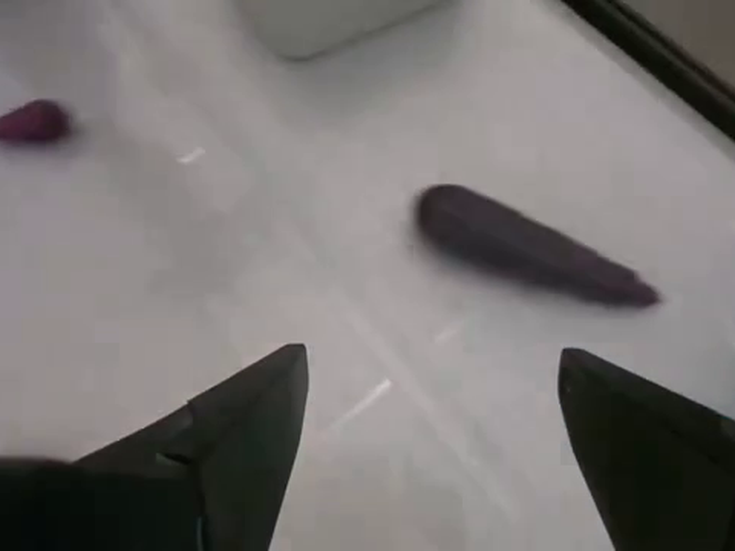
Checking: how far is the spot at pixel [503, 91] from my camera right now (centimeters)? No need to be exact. The spot at pixel [503, 91] appears at a camera distance of 38 centimeters.
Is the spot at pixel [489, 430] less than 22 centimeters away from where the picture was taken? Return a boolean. false
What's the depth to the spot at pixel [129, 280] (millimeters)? The distance between the lens and the spot at pixel [129, 280] is 313 millimeters.
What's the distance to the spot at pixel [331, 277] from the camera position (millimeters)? The spot at pixel [331, 277] lies at roughly 316 millimeters from the camera.
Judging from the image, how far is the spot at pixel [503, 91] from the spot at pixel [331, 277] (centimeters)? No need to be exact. The distance from the spot at pixel [503, 91] to the spot at pixel [331, 277] is 20 centimeters.
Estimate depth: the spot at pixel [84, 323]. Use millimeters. Relative to the camera, the spot at pixel [84, 323] sits at a depth of 301 millimeters.
